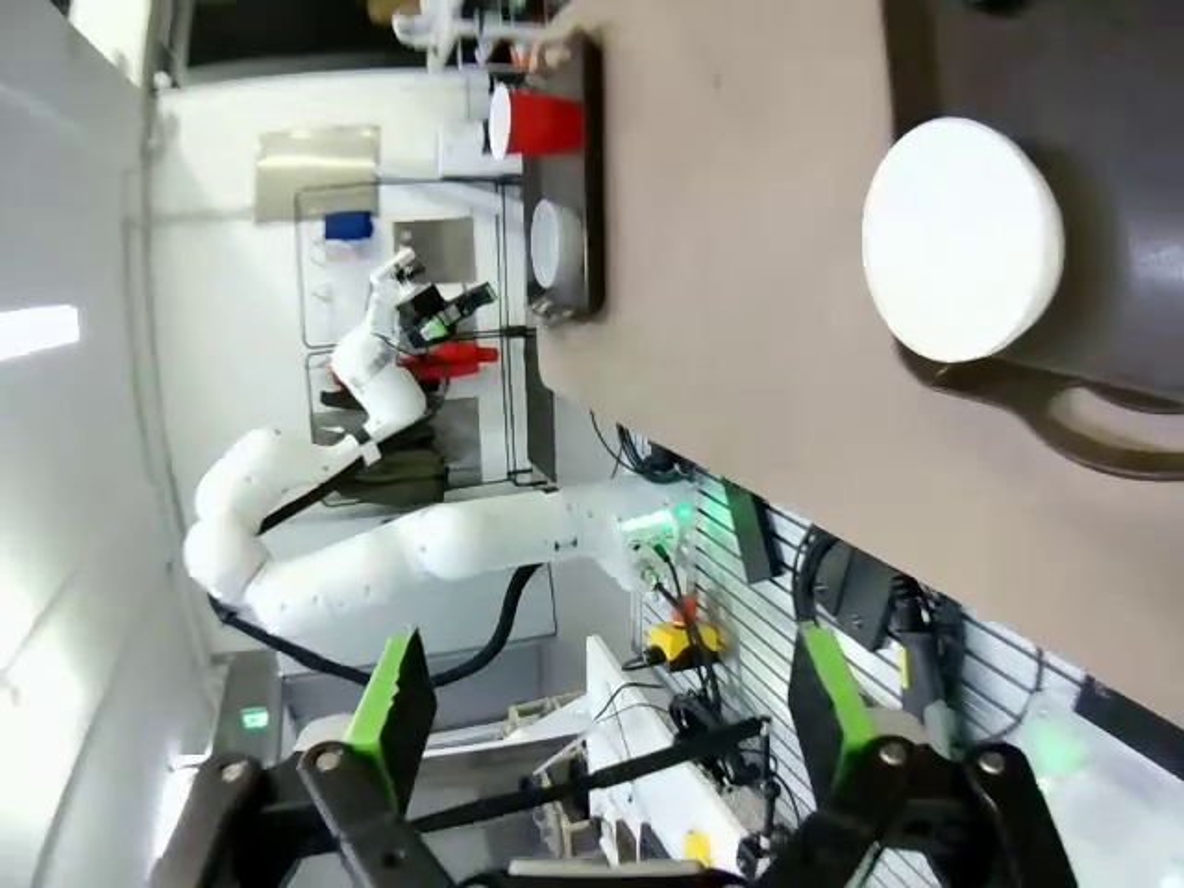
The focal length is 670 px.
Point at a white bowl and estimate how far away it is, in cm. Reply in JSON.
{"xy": [557, 230], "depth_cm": 80.1}
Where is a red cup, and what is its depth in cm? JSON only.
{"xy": [528, 121], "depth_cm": 78.6}
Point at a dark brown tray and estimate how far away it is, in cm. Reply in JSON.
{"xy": [1079, 78], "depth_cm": 21.4}
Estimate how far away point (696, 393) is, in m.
0.630
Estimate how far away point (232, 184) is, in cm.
360.3
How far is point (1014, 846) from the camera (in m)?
0.068
